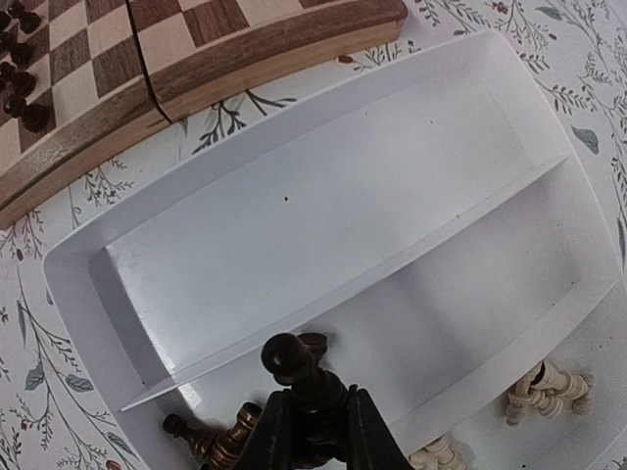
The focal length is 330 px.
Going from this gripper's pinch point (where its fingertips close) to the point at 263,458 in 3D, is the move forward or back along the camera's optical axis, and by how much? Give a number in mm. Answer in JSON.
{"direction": "back", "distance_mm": 34}

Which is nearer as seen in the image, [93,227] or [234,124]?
[93,227]

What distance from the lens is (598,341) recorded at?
0.164 m

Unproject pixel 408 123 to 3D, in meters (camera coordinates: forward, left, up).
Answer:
(0.169, -0.050, 0.059)

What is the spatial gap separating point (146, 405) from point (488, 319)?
0.611 ft

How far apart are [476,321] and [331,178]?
108 millimetres

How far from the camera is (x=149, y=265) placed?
0.156 m

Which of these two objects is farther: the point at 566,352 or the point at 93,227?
the point at 566,352

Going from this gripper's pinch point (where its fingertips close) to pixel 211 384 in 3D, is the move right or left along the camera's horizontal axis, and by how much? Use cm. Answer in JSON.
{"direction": "left", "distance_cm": 5.4}

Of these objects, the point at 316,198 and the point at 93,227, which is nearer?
the point at 93,227

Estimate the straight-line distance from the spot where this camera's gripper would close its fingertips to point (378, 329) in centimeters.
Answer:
7.2

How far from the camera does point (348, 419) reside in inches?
3.17

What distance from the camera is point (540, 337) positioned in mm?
147

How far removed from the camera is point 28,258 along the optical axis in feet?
0.503

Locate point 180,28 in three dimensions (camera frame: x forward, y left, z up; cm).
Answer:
(14.4, 7.1, 10.7)

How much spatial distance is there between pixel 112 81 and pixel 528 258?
0.248m

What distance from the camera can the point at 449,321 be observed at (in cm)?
16.0

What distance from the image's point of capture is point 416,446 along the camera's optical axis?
0.126 m

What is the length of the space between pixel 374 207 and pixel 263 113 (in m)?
0.076

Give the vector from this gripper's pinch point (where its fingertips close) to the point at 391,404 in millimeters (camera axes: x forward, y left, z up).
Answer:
(62, -38, -37)

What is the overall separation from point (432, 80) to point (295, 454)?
0.632 feet

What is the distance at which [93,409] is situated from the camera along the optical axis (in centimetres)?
14.8

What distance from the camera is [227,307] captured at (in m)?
0.156

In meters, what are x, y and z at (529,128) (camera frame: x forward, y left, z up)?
(0.160, -0.124, 0.060)

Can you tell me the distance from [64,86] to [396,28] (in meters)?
0.191
